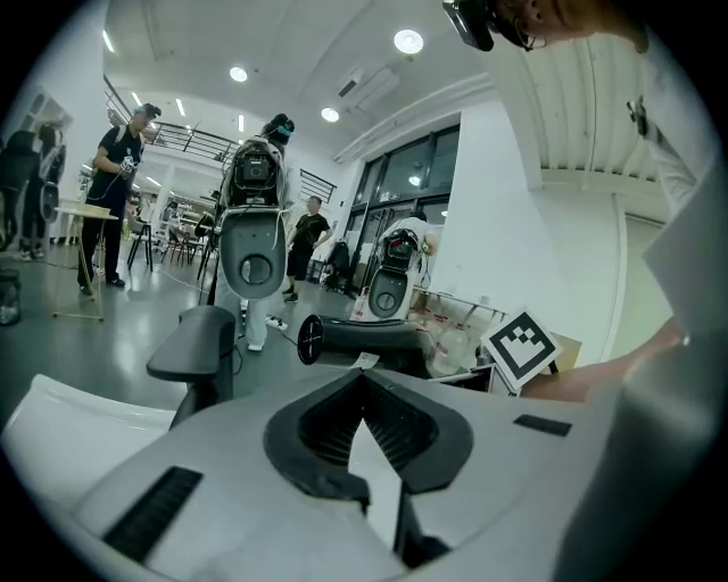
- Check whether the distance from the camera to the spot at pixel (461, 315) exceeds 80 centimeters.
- yes
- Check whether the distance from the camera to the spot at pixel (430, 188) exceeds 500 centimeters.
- no
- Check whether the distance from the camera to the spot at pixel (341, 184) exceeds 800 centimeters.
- no
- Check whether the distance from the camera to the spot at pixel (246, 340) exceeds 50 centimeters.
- yes
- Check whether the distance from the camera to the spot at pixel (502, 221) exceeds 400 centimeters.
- no
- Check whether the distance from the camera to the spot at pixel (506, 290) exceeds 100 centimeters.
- yes
